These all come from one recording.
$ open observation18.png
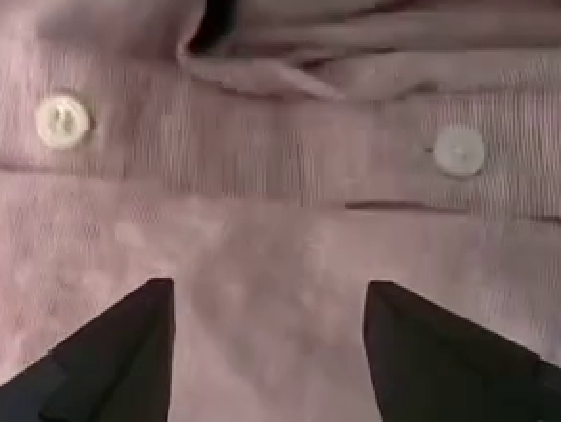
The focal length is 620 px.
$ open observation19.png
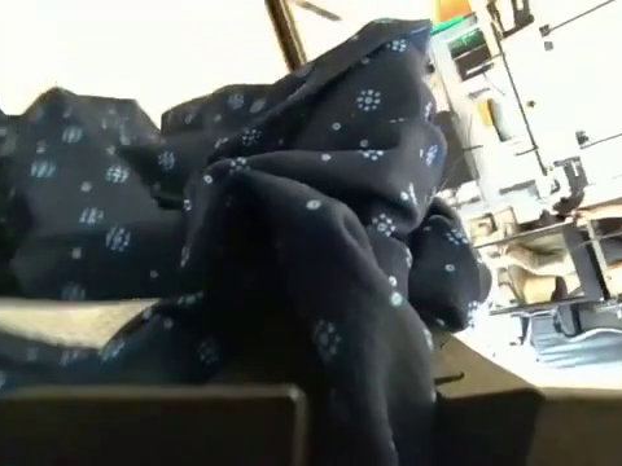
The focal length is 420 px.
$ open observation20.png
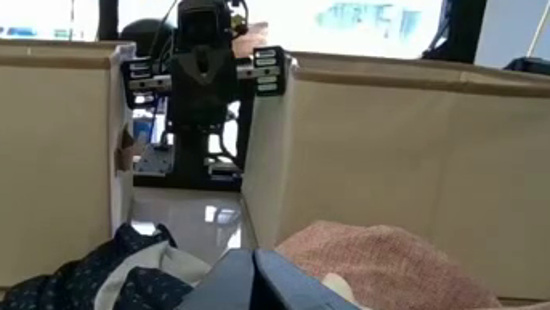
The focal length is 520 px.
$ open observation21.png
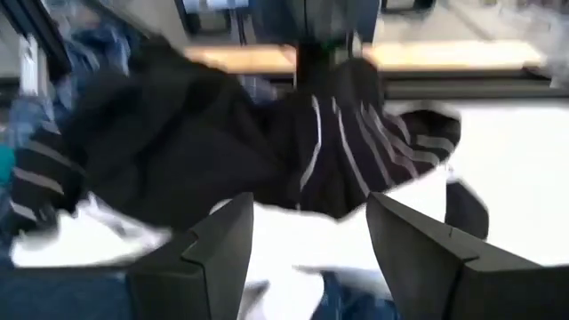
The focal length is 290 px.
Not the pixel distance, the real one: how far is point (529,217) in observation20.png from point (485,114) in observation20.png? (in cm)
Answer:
11.2 centimeters
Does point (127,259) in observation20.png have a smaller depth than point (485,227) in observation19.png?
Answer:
yes
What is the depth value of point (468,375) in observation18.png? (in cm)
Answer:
7.5 centimeters
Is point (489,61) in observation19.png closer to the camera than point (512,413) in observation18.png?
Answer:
no
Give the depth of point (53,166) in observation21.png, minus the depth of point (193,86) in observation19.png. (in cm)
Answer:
-10.9 centimeters
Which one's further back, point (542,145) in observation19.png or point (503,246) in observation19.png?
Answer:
point (503,246) in observation19.png
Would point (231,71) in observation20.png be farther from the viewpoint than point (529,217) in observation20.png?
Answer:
yes
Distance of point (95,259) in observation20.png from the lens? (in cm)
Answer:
38.9 centimeters
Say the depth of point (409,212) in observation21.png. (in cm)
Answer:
8.7 centimeters
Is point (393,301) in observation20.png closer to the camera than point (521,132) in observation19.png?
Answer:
yes
